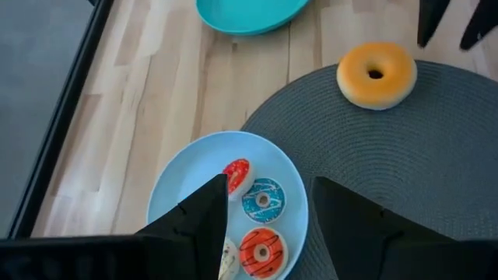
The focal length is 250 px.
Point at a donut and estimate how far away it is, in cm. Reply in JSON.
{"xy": [377, 74], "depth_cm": 28.4}
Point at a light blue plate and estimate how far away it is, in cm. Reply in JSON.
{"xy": [191, 168], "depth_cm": 31.5}
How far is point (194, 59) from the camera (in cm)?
39.0
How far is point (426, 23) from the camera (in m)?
0.221
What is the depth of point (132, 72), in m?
0.416
